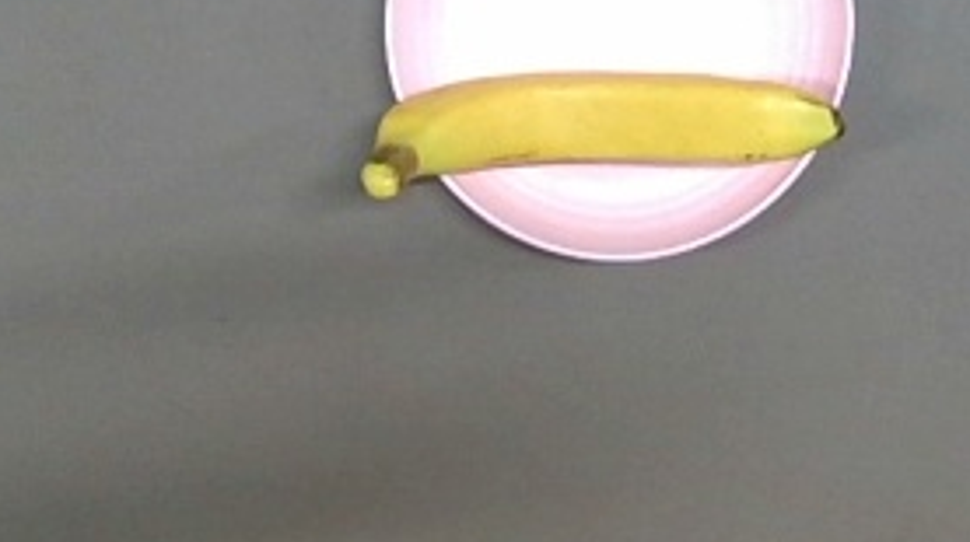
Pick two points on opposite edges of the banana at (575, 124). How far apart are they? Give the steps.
Actual size ≈ 18.6 cm
Opposite edges: (376, 143), (822, 101)
Size in the image = √((822 - 376)² + (143 - 101)²) = 448 px
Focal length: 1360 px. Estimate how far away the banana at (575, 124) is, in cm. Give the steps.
Distance = focal length × actual size / size in the image = 1360 × 18.6 / 448 = 56.5 cm
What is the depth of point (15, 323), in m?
0.619
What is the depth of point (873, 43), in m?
0.590
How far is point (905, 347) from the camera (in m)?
0.615
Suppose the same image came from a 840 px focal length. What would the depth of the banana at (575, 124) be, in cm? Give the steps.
Distance = focal length × actual size / size in the image = 840 × 18.6 / 448 = 34.9 cm
